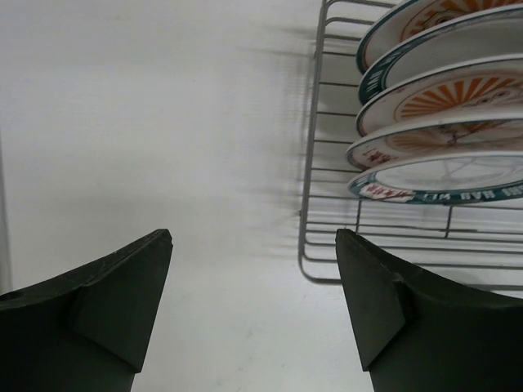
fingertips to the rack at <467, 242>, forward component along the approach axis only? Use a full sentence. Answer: Ignoring sideways offset, the rack at <467, 242> is ahead of the fingertips along the gripper's pointing direction by 12.7 cm.
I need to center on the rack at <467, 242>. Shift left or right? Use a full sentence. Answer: Compared with the jaws, the rack at <467, 242> is off to the right.
